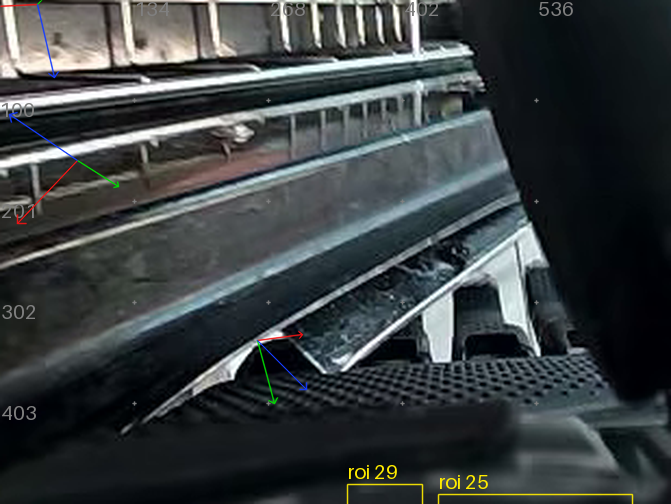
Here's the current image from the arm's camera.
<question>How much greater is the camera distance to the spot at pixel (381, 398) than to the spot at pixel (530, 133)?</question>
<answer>~27 mm</answer>
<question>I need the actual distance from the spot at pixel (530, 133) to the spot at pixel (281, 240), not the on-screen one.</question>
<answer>~110 mm</answer>
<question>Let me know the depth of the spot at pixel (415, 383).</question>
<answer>~85 mm</answer>
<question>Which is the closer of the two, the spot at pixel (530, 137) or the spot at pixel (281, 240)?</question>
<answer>The spot at pixel (530, 137)</answer>
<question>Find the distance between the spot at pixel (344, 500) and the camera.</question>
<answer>~51 mm</answer>
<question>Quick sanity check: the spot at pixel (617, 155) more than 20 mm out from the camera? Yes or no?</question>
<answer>Yes</answer>
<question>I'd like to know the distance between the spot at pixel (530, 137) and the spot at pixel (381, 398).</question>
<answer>~41 mm</answer>
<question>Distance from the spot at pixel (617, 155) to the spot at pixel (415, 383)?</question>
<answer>~44 mm</answer>
